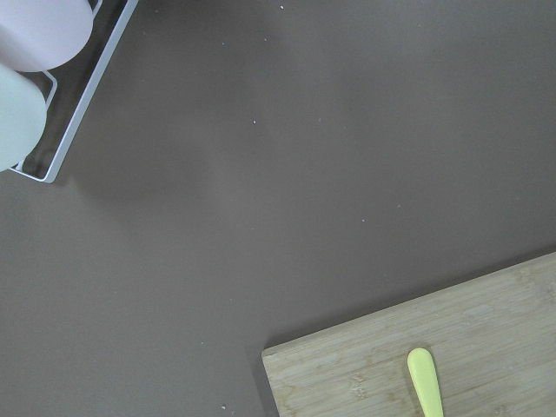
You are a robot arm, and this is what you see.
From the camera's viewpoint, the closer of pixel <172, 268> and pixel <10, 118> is pixel <10, 118>.
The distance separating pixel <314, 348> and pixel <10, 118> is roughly 28.0 cm.
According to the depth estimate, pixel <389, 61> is 37.6 cm from the camera.
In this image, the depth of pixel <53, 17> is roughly 25.2 cm.
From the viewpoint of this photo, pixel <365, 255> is 36.5 cm away.
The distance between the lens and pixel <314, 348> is 34.1 cm.
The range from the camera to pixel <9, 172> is 35.2 cm.
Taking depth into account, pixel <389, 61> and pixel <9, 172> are 35.6 cm apart.
